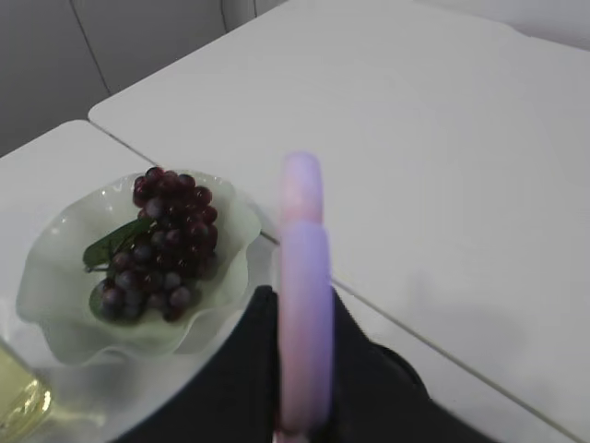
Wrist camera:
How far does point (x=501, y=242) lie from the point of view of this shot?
~45.9cm
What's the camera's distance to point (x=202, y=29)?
~124.9cm
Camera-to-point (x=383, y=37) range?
~79.4cm
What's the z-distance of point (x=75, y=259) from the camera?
~45.8cm
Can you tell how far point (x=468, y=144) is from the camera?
~57.1cm
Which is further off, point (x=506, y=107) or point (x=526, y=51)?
point (x=526, y=51)
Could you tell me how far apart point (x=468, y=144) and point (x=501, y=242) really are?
~16.0cm
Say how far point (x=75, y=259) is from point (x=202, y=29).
~95.6cm
